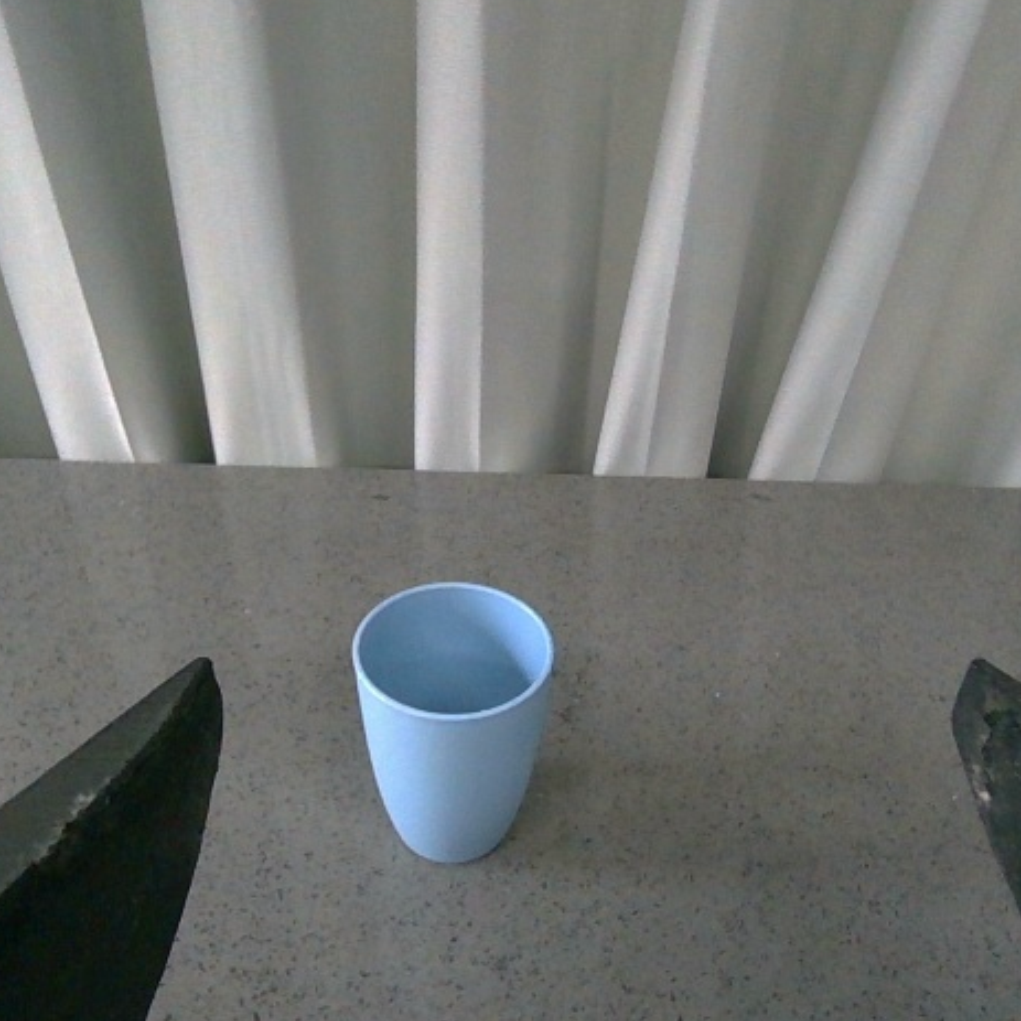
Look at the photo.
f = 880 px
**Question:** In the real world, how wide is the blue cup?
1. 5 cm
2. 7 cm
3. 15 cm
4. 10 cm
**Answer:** 2

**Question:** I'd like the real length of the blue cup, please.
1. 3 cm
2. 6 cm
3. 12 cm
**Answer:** 3

